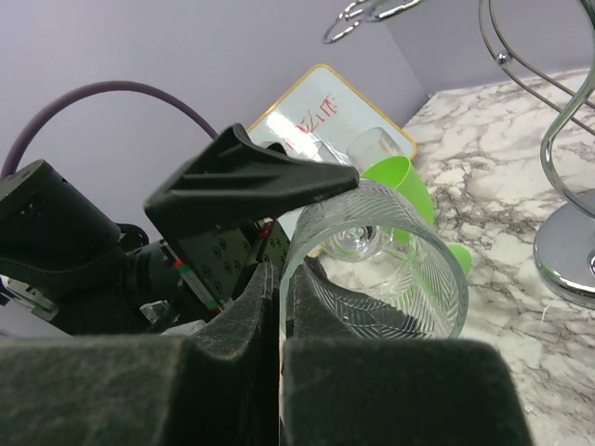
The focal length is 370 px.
farther from lens, the spot at (25, 271) or the spot at (95, 146): the spot at (95, 146)
range the spot at (95, 146) to the spot at (143, 97): 134 mm
distance camera to the spot at (132, 330): 225 mm
viewer distance to the spot at (520, 252): 430 mm
